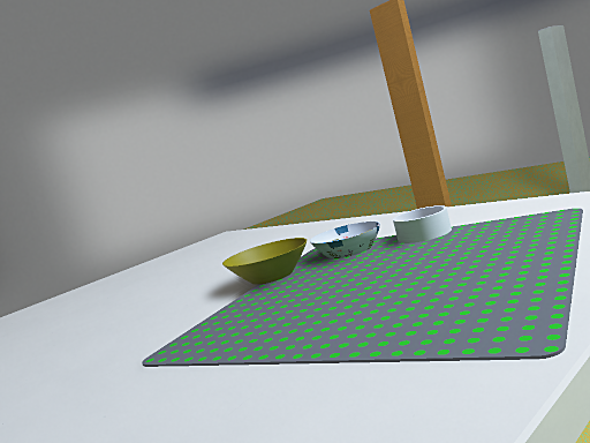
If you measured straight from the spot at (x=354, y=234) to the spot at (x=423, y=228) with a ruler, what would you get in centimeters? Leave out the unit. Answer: 9.6
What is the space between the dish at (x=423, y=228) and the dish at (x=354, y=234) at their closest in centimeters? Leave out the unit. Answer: 1.4
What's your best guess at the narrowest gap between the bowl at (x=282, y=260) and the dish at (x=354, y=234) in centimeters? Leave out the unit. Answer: 0.8
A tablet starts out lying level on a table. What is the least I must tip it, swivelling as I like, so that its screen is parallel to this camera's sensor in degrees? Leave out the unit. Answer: 82
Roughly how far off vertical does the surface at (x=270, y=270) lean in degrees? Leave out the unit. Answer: 41
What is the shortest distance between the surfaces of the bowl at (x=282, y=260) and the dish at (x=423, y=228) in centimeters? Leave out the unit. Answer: 9.0
